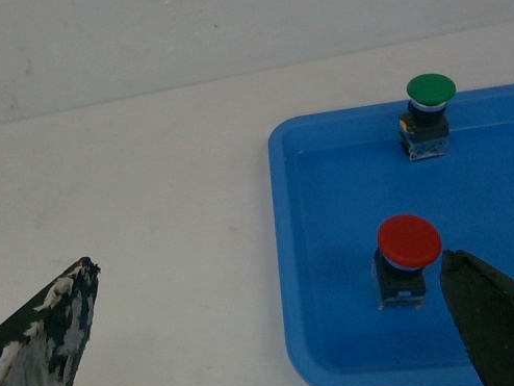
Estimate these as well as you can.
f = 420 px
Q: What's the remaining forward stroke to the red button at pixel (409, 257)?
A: 11.6 cm along the approach axis.
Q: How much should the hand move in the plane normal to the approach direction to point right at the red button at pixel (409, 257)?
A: To line the gripper up with the red button at pixel (409, 257) in its own frame, it should move 9.6 cm right and 10.0 cm down.
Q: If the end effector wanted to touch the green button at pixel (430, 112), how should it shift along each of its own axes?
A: In the end effector's own frame, reaching the green button at pixel (430, 112) takes a move of 15.6 cm right, 6.3 cm down and 25.3 cm forward.
